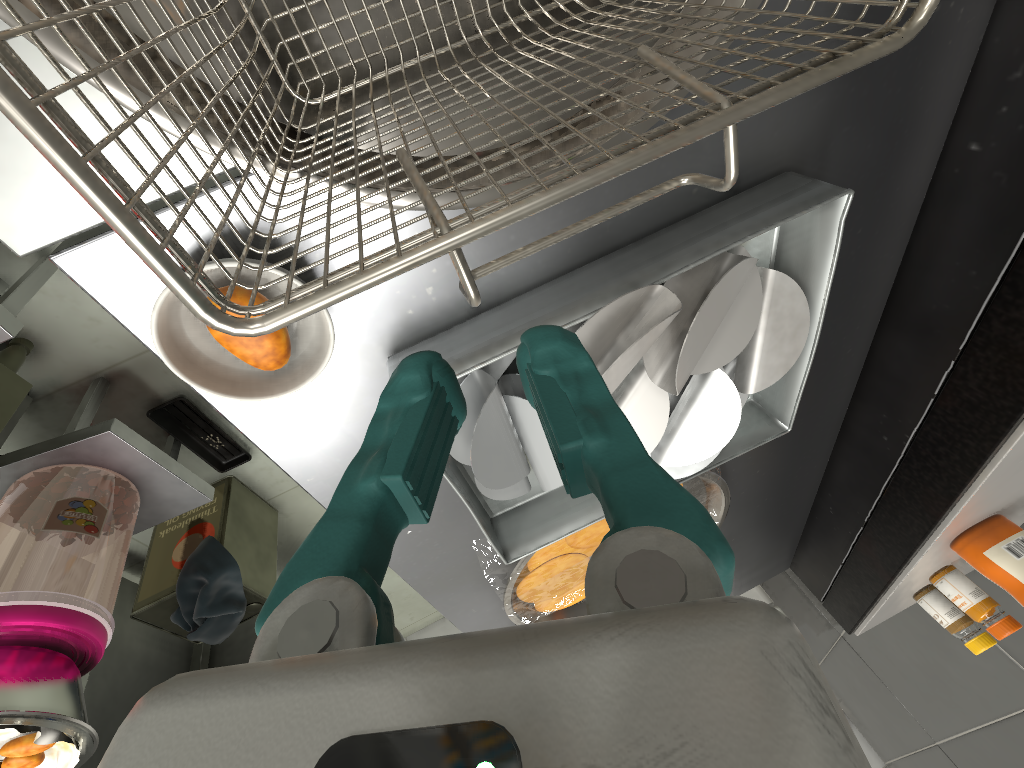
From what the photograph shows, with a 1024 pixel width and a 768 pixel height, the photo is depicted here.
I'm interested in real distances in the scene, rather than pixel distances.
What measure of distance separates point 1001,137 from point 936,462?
35.3 centimetres

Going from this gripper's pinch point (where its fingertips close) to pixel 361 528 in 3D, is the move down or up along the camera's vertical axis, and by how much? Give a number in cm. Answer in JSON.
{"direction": "down", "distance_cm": 2.9}

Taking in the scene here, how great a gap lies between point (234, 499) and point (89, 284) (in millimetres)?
1303

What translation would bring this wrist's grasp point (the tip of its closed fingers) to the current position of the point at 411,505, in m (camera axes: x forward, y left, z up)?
(-0.028, 0.015, -0.028)

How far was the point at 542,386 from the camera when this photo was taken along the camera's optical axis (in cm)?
10.1

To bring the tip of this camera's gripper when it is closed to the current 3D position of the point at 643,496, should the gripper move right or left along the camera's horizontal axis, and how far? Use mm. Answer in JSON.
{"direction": "right", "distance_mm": 27}

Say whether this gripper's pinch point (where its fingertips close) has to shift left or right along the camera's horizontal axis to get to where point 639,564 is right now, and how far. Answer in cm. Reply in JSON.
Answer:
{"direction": "right", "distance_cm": 2.3}

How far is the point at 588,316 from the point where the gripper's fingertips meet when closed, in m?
0.173

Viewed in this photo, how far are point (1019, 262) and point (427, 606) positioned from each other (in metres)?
2.371

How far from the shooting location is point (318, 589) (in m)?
0.073

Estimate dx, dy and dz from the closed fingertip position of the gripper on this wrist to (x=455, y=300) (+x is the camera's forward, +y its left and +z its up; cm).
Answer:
(18.4, 3.2, 5.3)

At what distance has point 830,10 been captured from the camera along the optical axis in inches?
10.96

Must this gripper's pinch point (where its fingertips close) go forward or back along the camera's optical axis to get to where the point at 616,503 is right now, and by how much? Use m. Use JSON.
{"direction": "back", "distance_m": 0.048}

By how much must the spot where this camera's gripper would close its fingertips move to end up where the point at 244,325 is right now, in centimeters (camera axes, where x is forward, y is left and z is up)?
(0.4, 6.9, 1.4)

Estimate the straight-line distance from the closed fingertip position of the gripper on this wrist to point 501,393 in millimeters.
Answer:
196

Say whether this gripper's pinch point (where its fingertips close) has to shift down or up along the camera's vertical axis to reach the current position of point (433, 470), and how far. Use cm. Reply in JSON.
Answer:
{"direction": "down", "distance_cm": 2.2}

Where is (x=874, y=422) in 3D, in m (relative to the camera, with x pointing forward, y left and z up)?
(0.585, -0.464, -0.049)

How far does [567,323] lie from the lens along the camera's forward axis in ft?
0.927

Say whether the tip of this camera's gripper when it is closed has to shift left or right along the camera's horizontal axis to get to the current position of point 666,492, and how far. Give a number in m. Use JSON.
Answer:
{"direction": "right", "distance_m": 0.031}

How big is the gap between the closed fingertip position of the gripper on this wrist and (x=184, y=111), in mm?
123
